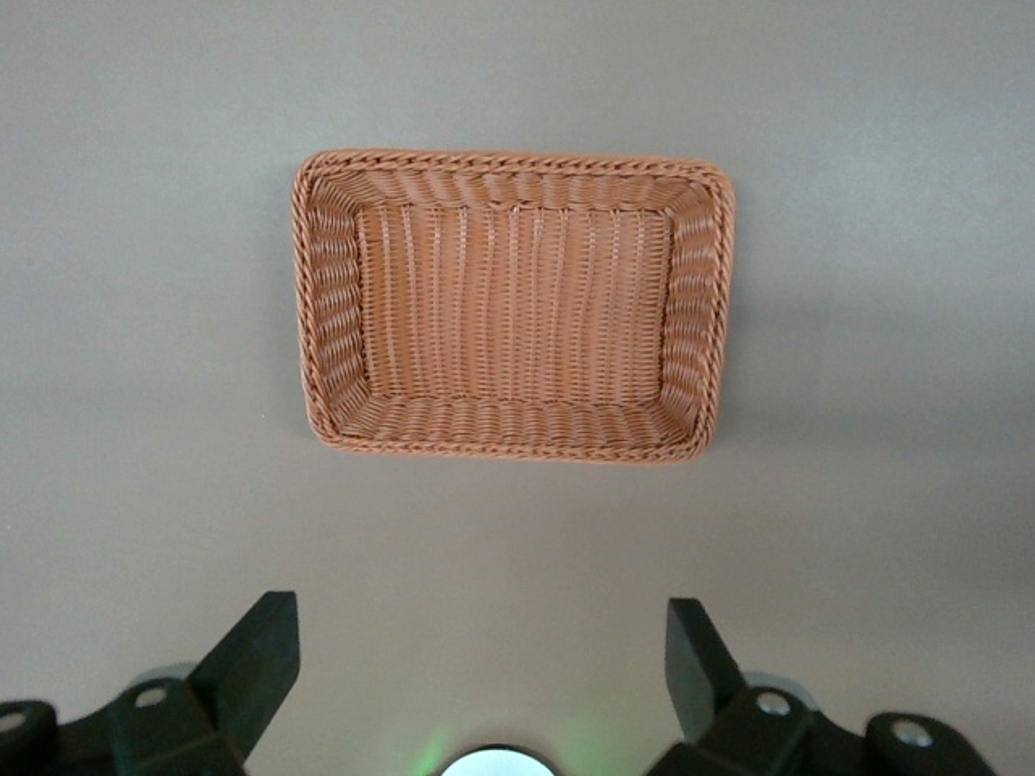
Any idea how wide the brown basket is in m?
0.242 m
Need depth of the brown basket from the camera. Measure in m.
0.561 m
